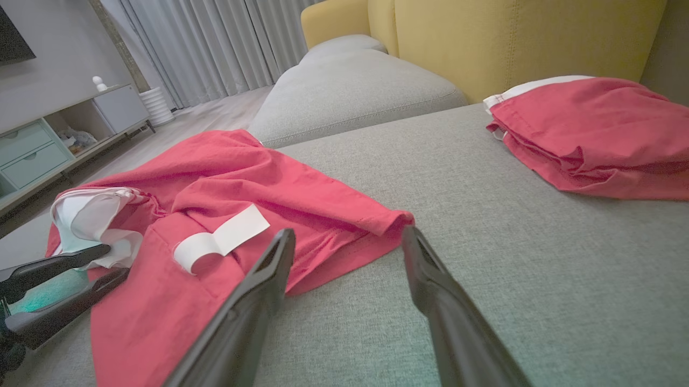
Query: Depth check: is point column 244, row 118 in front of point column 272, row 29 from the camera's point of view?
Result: Yes.
